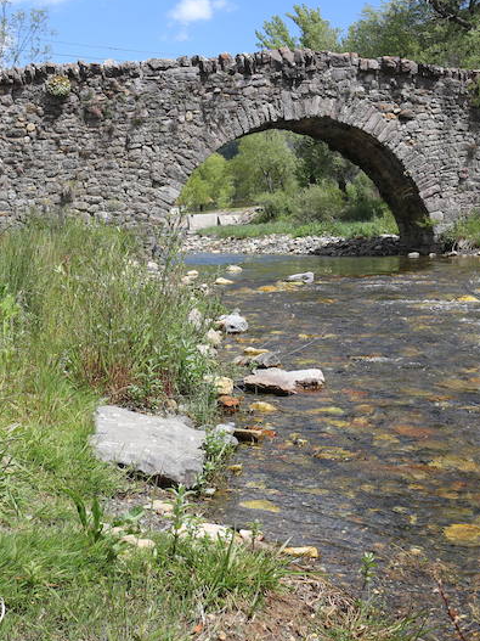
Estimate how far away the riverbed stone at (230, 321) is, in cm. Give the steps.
Edges: (215, 323), (248, 323)
True size ≈ 29.0 cm
Apparent size = 248 − 215 = 33 px
Focal length ≈ 760 px
Distance = focal length × true size / apparent size = 760 × 29.0 / 33 = 667.9 cm
